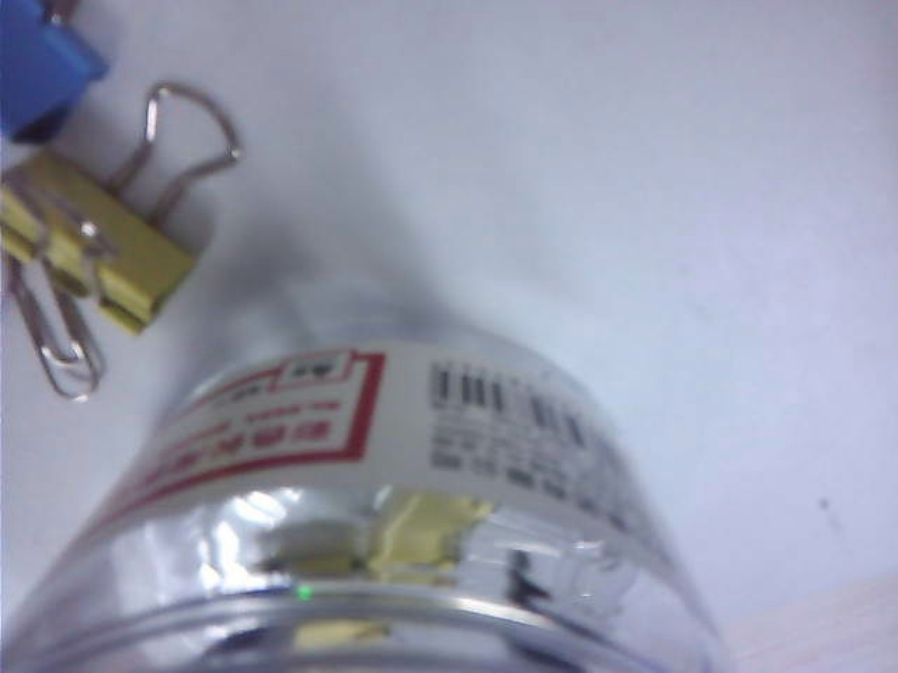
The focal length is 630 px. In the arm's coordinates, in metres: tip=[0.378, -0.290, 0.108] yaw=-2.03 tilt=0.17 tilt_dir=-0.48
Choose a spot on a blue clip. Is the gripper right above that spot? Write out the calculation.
Blue clip: pixel (48, 62)
Spot straight below the gripper: (412, 494)
Error right in the image ≈ -0.046 m
Error up in the image ≈ 0.072 m
Image right, in the arm's axes = (cos(yaw), sin(yaw)) = (cos(-2.03), sin(-2.03)) = (-0.443, -0.896)
Image up, in the arm's axes = (-sin(yaw), cos(yaw)) = (0.896, -0.443)
Move = error right × image right + error up × image up = -0.046 × (-0.443, -0.896) + 0.072 × (0.896, -0.443) = (0.085, 0.009) m
Target = tip + move = (0.378, -0.290) + (0.085, 0.009) = (0.463, -0.281) m
Length of the move = √(0.085² + 0.009²) = 0.085 m
Lined up (within 0.02 m)? 0.085 ≥ 0.02, so no
